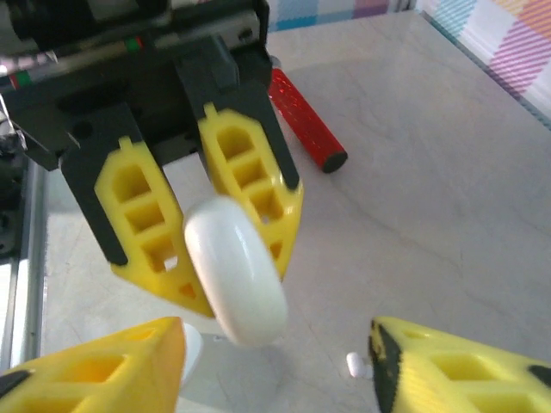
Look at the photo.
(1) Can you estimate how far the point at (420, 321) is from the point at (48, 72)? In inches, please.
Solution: 14.2 inches.
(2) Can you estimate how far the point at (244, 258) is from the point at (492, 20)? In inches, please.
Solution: 27.5 inches.
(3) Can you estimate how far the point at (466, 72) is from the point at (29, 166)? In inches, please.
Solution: 27.4 inches.
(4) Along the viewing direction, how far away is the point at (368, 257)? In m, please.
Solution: 0.381 metres.
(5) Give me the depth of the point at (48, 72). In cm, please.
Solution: 10.2 centimetres.
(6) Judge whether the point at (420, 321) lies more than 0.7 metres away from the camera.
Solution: No.
